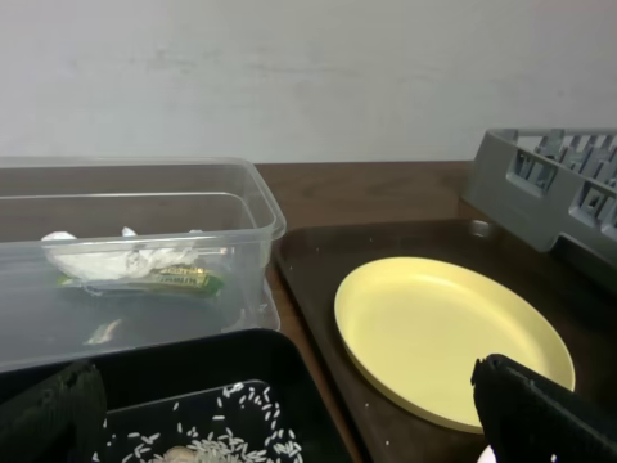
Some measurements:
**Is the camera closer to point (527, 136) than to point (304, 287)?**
nope

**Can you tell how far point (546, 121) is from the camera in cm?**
78.7 cm

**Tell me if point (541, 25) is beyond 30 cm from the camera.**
yep

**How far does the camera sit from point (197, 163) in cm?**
35.6 cm

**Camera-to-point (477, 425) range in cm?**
28.0 cm

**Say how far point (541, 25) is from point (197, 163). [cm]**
62.2 cm

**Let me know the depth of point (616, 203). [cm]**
43.7 cm

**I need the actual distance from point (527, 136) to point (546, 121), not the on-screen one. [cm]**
20.8 cm

